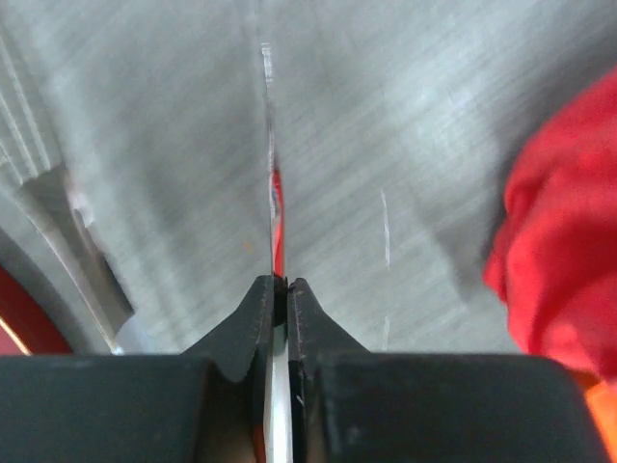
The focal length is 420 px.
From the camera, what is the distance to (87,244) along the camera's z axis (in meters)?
0.164

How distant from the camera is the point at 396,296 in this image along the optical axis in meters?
0.168

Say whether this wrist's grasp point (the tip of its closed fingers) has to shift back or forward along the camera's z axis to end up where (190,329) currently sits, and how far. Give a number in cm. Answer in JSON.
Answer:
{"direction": "forward", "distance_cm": 2.5}

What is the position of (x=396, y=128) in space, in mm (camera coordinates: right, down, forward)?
(31, -36, 149)

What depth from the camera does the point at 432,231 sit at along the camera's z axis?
160mm

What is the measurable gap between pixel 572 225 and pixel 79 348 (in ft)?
0.633

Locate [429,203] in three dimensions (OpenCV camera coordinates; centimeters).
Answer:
(4.4, -1.1, 15.7)

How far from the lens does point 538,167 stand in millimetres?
136

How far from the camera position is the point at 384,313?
6.68 inches

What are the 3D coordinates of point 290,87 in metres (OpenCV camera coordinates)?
(-0.006, -0.050, 0.146)

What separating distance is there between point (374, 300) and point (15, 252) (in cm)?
14.9

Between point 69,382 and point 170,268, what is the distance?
140mm

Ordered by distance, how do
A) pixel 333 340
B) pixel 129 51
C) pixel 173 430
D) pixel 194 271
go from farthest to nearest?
pixel 194 271, pixel 129 51, pixel 333 340, pixel 173 430

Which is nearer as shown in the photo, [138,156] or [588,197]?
[588,197]

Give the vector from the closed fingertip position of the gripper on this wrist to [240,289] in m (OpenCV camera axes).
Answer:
(-0.017, 0.004, 0.020)

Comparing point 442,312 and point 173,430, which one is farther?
point 442,312

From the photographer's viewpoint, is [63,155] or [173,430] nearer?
[173,430]

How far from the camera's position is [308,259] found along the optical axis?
16.4cm

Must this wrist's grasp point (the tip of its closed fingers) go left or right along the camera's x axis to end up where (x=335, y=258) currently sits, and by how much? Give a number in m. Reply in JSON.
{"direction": "right", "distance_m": 0.021}

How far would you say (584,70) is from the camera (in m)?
0.143

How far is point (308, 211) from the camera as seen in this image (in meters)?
0.159

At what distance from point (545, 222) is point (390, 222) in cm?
5.1

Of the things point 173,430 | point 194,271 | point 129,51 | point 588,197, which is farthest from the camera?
point 194,271

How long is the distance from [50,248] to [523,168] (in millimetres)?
181

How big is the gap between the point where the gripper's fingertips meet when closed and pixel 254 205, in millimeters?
33

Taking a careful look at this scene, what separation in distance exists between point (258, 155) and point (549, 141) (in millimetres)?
96

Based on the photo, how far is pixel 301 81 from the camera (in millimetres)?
145
